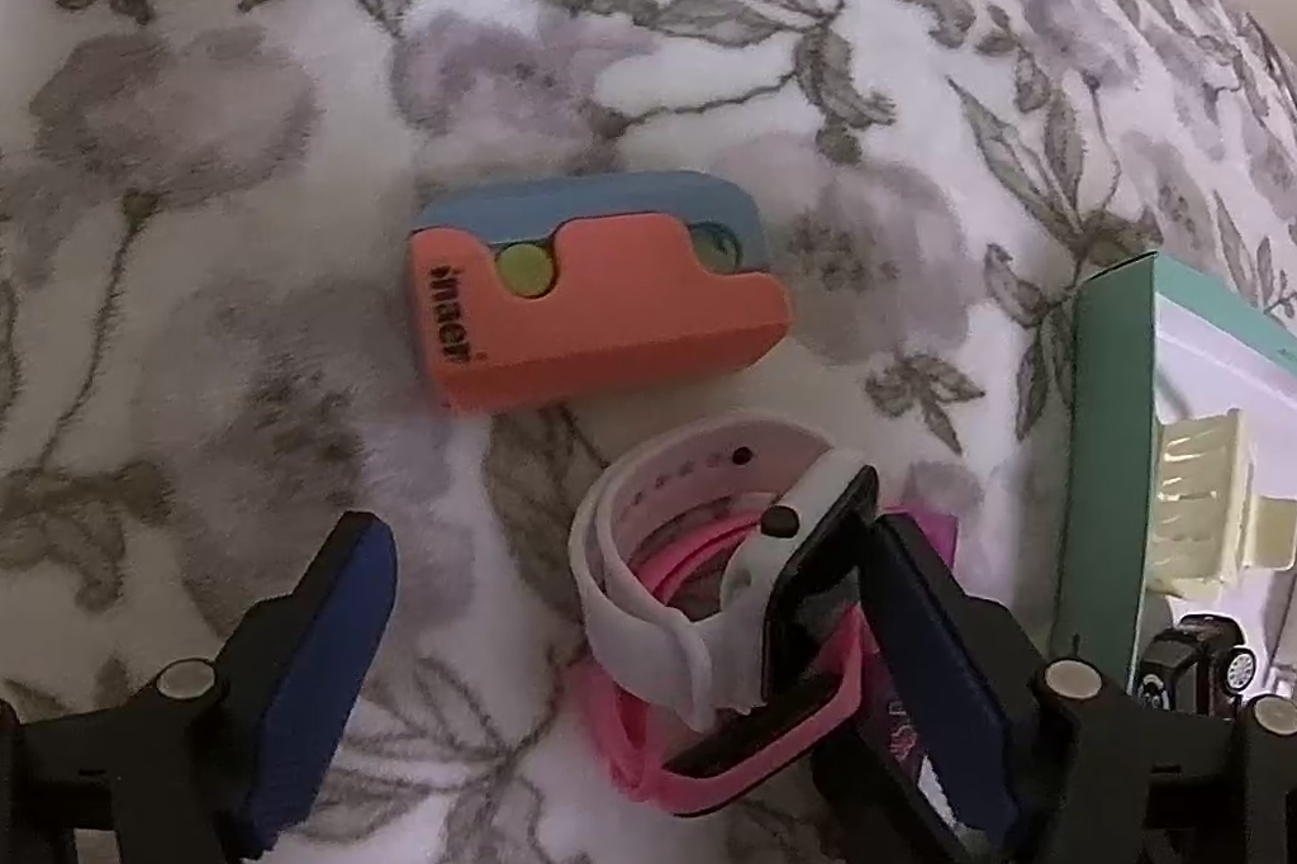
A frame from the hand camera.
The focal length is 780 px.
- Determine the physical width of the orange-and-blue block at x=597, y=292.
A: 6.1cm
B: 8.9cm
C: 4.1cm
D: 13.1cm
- C: 4.1cm
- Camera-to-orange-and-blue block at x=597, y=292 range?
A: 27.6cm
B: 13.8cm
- B: 13.8cm
